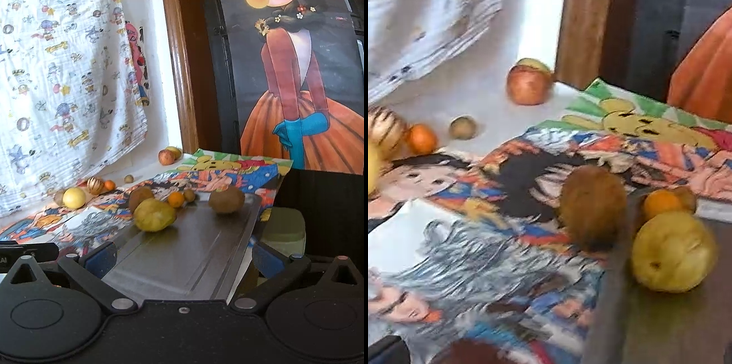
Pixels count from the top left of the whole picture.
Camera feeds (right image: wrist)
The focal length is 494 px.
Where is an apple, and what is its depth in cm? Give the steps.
Location: (528, 83)
Opposite edges: (506, 82), (555, 82)
Size in the image = 555 - 506 = 49 px
Physical size: about 7.2 cm
Distance = focal length * physical size / size in the image = 494 * 7.2 / 49 = 72.6 cm
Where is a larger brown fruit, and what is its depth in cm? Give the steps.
Location: (593, 204)
Opposite edges: (585, 250), (600, 166)
Size in the image = sqrt((600 - 585)^2 + (250 - 166)^2) = 85 px
Physical size: about 6.3 cm
Distance = focal length * physical size / size in the image = 494 * 6.3 / 85 = 36.6 cm
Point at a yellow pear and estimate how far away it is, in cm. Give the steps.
Location: (673, 252)
Opposite edges: (652, 290), (694, 217)
Size in the image = sqrt((694 - 652)^2 + (290 - 217)^2) = 84 px
Physical size: about 5.3 cm
Distance = focal length * physical size / size in the image = 494 * 5.3 / 84 = 31.2 cm
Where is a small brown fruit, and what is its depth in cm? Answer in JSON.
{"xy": [687, 196], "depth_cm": 41.8}
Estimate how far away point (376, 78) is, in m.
0.453
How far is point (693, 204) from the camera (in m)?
0.421
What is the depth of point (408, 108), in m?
0.557
